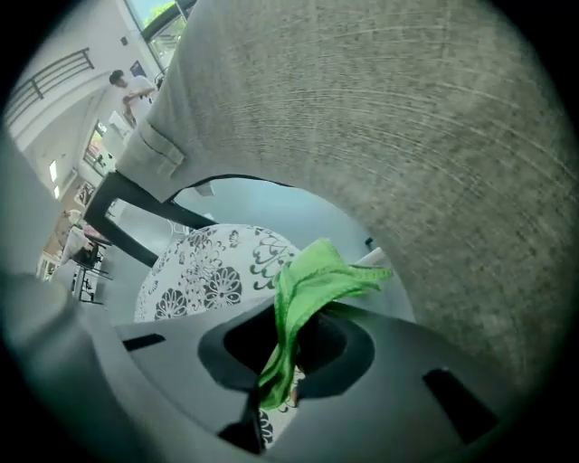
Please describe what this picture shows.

A wide-angle view from a gripper shows its jaws at a piece of green fabric, with a large grey textile surface above, a black-and-white floral pattern behind, and people in the background of a bright room.

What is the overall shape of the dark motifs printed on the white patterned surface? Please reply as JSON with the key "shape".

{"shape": "floral"}

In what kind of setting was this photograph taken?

An indoor room

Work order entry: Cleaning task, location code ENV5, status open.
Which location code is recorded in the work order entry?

The recorded location code is ENV5.

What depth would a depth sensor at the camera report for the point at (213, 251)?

The depth at the point at (213, 251) is 213 millimeters.

